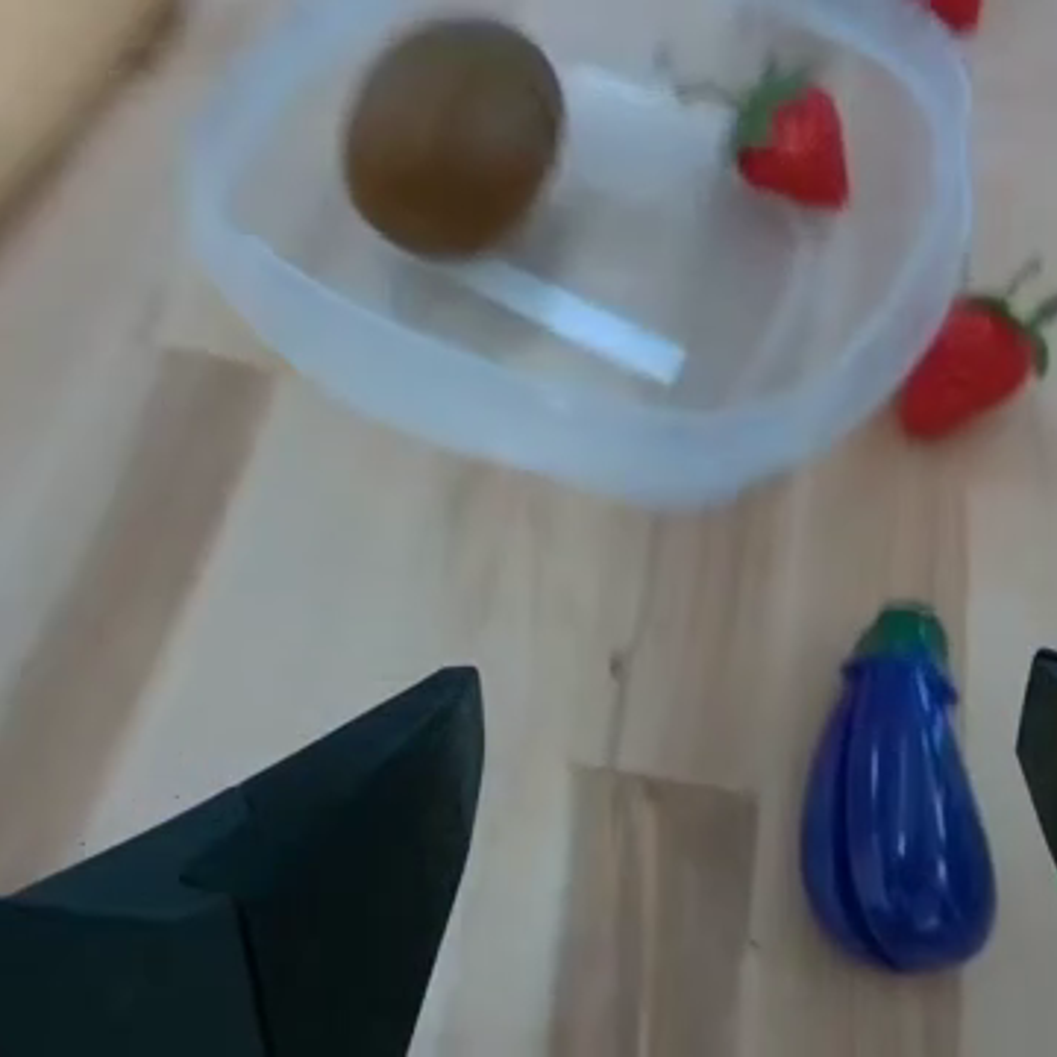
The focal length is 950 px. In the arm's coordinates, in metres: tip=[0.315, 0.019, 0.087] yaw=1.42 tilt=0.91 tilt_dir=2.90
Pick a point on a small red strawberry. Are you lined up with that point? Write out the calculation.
Small red strawberry: at (985, 353)
Where the gripper would land if lowered vertically: (662, 882)
Error right in the image: about 0.075 m
Error up in the image: about 0.116 m
Image right, in the arm's axes = (cos(yaw), sin(yaw)) = (cos(1.42), sin(1.42)) = (0.150, 0.989)
Image up, in the arm's axes = (-sin(yaw), cos(yaw)) = (-0.989, 0.150)
Move = error right * image right + error up * image up = 0.075 * (0.150, 0.989) + 0.116 * (-0.989, 0.150) = (-0.103, 0.092) m
Goal = tip + move = (0.315, 0.019) + (-0.103, 0.092) = (0.212, 0.111) m
Distance to move = sqrt((-0.103)^2 + 0.092^2) = 0.138 m
Lined up (within 0.02 m)? 0.138 >= 0.02, so no
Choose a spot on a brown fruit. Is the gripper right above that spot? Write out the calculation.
Brown fruit: at (456, 118)
Where the gripper would land if lowered vertically: (662, 882)
Error right in the image: about -0.052 m
Error up in the image: about 0.157 m
Image right, in the arm's axes = (cos(yaw), sin(yaw)) = (cos(1.42), sin(1.42)) = (0.150, 0.989)
Image up, in the arm's axes = (-sin(yaw), cos(yaw)) = (-0.989, 0.150)
Move = error right * image right + error up * image up = -0.052 * (0.150, 0.989) + 0.157 * (-0.989, 0.150) = (-0.163, -0.028) m
Goal = tip + move = (0.315, 0.019) + (-0.163, -0.028) = (0.152, -0.009) m
Distance to move = sqrt((-0.163)^2 + (-0.028)^2) = 0.165 m
Lined up (within 0.02 m)? 0.165 >= 0.02, so no
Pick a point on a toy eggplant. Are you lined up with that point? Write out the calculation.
Toy eggplant: at (894, 841)
Where the gripper would land if lowered vertically: (662, 882)
Error right in the image: about 0.038 m
Error up in the image: about 0.001 m
Image right, in the arm's axes = (cos(yaw), sin(yaw)) = (cos(1.42), sin(1.42)) = (0.150, 0.989)
Image up, in the arm's axes = (-sin(yaw), cos(yaw)) = (-0.989, 0.150)
Move = error right * image right + error up * image up = 0.038 * (0.150, 0.989) + 0.001 * (-0.989, 0.150) = (0.005, 0.038) m
Goal = tip + move = (0.315, 0.019) + (0.005, 0.038) = (0.320, 0.057) m
Distance to move = sqrt(0.005^2 + 0.038^2) = 0.038 m
Lined up (within 0.02 m)? 0.038 >= 0.02, so no
